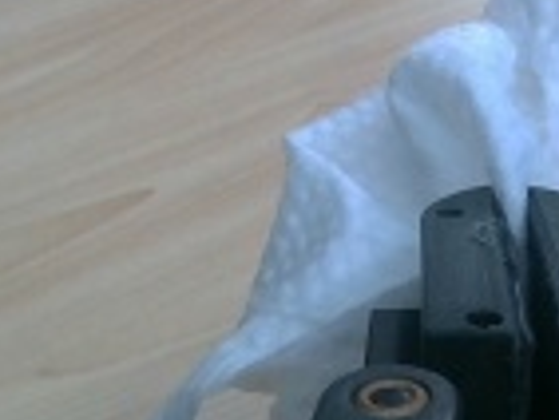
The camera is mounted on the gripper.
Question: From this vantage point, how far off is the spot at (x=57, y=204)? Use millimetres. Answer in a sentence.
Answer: The z-distance from the camera to the spot at (x=57, y=204) is 308 millimetres.

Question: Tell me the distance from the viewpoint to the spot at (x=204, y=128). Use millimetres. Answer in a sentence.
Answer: The depth of the spot at (x=204, y=128) is 330 millimetres.

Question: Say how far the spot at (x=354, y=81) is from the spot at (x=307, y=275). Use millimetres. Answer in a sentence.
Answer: The spot at (x=354, y=81) and the spot at (x=307, y=275) are 228 millimetres apart.

